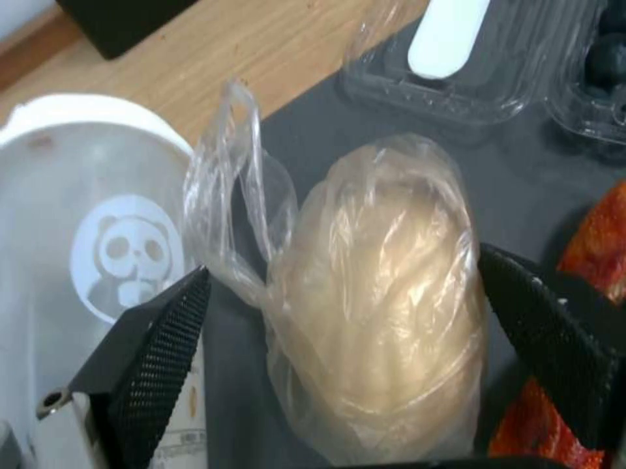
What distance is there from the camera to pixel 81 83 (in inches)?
12.84

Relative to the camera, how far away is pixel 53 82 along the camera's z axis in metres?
0.339

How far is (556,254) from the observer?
144 mm

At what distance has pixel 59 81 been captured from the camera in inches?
13.26

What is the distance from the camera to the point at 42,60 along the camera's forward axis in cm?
35.4

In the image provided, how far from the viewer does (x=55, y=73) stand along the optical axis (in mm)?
344

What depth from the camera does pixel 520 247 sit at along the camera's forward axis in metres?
0.151
